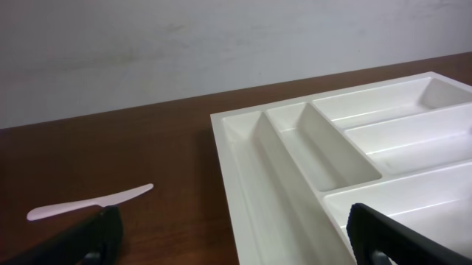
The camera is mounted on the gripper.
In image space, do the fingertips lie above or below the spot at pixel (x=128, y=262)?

above

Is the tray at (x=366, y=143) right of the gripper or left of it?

right

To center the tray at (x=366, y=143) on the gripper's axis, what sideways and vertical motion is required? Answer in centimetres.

19.3 centimeters to the right, 9.9 centimeters down

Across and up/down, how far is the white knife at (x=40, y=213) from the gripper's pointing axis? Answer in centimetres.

28.1 centimeters to the left, 18.0 centimeters down

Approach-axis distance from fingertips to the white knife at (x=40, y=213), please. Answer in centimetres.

18.2 centimeters

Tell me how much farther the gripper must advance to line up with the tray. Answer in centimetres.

24.2 centimeters

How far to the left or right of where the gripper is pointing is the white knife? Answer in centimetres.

28.1 centimeters to the left

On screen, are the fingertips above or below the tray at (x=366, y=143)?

below

